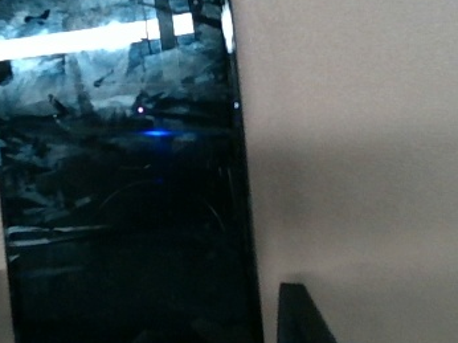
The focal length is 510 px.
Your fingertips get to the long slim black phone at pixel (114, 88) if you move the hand 0.4 cm to the left, 6.8 cm up and 1.2 cm back.
